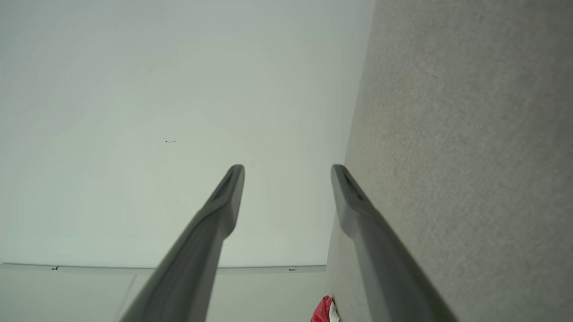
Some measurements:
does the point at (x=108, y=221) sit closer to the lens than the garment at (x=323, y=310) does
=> no
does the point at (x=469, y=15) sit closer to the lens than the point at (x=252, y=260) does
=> yes
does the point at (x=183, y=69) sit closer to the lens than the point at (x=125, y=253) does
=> yes
